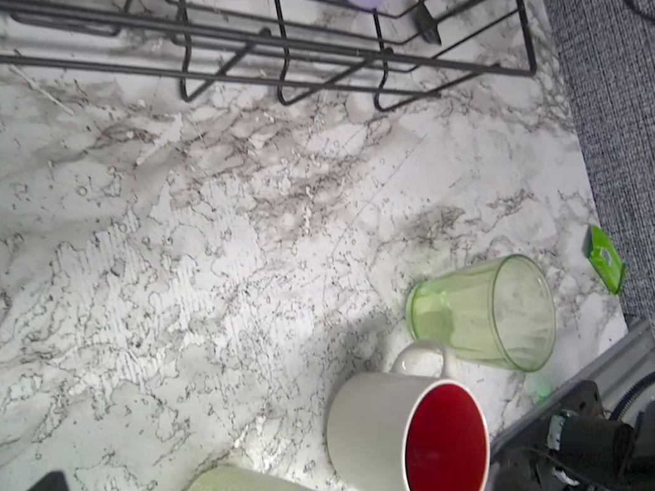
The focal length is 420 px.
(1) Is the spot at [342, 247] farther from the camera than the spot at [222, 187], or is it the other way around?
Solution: The spot at [342, 247].
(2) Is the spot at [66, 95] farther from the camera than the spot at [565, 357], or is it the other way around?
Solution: The spot at [565, 357].
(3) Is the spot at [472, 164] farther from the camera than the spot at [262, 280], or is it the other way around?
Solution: The spot at [472, 164].
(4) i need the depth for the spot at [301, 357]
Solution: 0.314 m.
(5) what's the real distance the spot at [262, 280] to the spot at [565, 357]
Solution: 0.409 m.
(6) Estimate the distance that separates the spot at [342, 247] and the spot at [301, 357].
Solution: 0.091 m.
